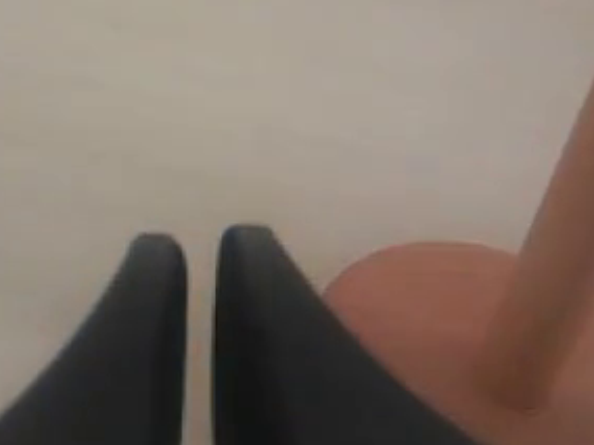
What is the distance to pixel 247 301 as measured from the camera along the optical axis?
9.9cm

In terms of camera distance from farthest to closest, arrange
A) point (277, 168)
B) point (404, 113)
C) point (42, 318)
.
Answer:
point (404, 113)
point (277, 168)
point (42, 318)

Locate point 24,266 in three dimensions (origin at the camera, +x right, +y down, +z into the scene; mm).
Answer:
(-100, 16, 376)

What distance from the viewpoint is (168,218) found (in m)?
0.412

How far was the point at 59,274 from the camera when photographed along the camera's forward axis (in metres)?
0.376

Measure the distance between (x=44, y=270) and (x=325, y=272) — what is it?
107 mm

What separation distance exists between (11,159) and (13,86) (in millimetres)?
52

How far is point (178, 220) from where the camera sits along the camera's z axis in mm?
412

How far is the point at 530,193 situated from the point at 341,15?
15.7 cm

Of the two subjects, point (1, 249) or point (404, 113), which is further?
point (404, 113)

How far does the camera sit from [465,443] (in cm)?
7.8

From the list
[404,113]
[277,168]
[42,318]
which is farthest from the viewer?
[404,113]

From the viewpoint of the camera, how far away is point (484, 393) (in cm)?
33.3

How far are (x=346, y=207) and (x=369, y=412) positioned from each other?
0.360 m

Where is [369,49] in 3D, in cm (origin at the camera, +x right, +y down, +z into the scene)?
(3.9, -9.2, 54.5)

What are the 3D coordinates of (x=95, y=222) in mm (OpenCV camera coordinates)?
(-79, 0, 401)

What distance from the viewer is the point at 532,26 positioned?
1.976ft

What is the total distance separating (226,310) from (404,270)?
291 millimetres

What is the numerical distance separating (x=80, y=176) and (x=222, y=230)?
0.210 ft

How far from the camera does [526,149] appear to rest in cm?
50.1

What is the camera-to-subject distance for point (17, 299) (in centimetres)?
36.4
